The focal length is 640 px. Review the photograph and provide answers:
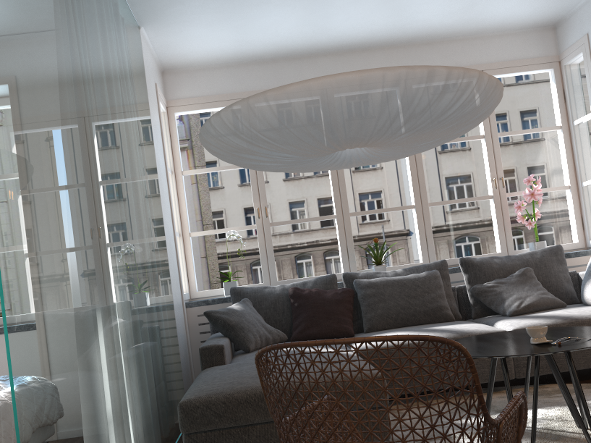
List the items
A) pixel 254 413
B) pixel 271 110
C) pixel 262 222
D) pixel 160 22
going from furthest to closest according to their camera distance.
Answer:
1. pixel 262 222
2. pixel 160 22
3. pixel 254 413
4. pixel 271 110

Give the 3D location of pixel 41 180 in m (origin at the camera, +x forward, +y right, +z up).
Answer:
(2.01, -0.80, 0.13)

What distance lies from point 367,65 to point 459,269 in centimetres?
193

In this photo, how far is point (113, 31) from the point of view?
141 inches

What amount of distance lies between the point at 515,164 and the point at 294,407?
53.3 metres

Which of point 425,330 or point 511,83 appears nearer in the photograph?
point 425,330

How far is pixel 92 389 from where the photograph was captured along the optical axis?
224 cm

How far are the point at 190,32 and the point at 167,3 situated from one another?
53 centimetres

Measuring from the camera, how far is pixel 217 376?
3.27 m

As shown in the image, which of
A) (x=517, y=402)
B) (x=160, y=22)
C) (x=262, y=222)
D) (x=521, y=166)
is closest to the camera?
(x=517, y=402)

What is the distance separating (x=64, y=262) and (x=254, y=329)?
236 cm

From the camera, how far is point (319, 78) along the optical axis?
97.7 inches

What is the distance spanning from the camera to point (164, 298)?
4.07m

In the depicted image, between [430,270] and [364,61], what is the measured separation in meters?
1.96

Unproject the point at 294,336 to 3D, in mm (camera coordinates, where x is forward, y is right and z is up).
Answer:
(4497, -5, -813)

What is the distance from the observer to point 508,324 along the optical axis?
162 inches

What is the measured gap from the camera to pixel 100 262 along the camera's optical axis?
259 centimetres

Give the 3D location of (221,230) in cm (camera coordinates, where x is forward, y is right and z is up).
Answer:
(545, -63, -8)

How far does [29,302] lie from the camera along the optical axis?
1758 millimetres

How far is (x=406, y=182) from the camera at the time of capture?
58.2m

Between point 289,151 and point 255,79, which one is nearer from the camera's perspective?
point 289,151

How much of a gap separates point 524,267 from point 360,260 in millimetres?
54530

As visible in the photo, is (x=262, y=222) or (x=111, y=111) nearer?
(x=111, y=111)
